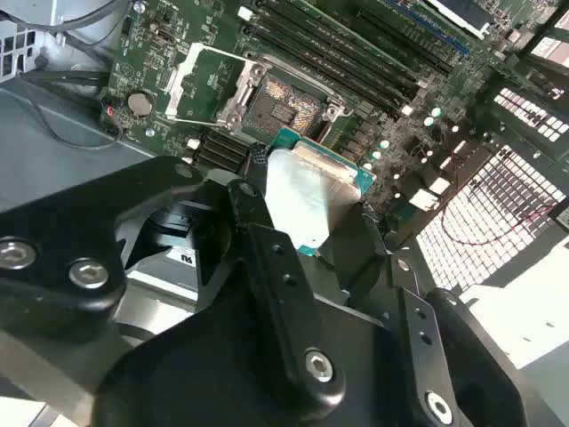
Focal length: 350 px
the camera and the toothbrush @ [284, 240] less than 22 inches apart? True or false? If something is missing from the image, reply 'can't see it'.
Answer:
can't see it
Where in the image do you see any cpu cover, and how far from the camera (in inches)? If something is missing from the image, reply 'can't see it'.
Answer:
[206, 82], 11.6 inches
